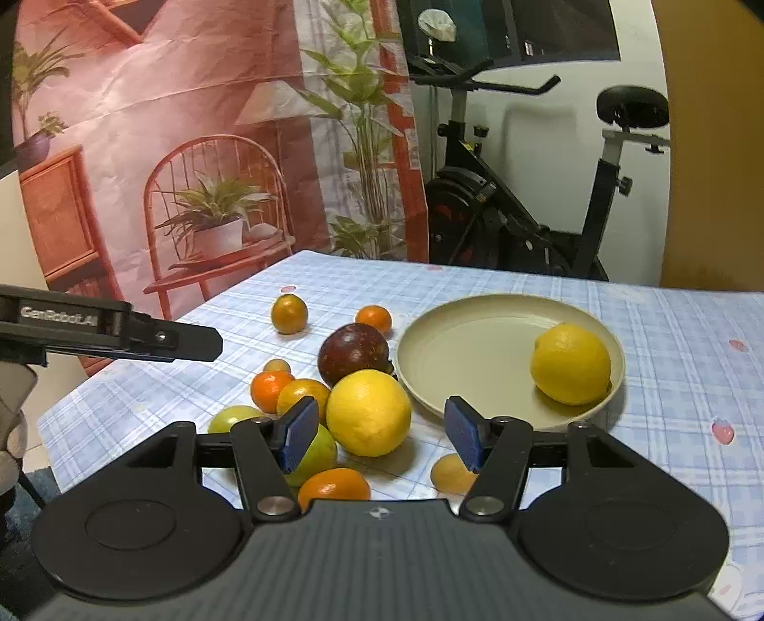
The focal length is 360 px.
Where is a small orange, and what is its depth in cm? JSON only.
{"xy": [340, 484], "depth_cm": 17.7}
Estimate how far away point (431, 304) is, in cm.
42.2
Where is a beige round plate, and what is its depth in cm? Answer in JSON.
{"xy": [471, 347], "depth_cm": 32.0}
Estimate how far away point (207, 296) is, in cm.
90.9
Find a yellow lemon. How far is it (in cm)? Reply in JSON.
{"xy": [367, 408], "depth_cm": 20.8}
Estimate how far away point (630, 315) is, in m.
0.334
